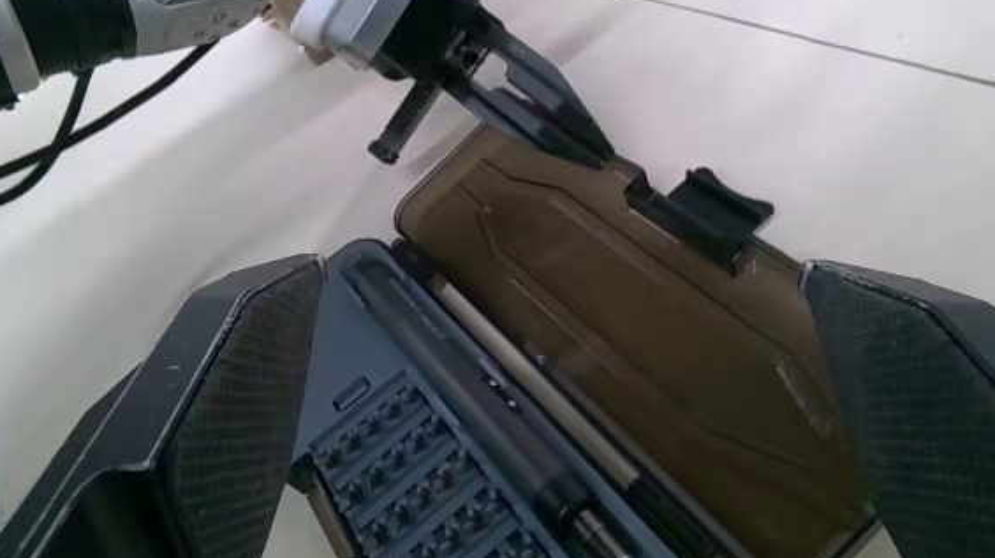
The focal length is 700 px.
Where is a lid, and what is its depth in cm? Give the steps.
Position in the image: (687, 349)
Opposite edges: (589, 413), (760, 245)
Apparent span = √((760 - 589)² + (413 - 245)²) = 240 px
Actual span ≈ 8.1 cm
Distance from the camera = focal length × actual span / apparent span = 700 × 8.1 / 240 = 23.6 cm
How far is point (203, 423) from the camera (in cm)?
6.4
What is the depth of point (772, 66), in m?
0.301
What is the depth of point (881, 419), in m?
0.082
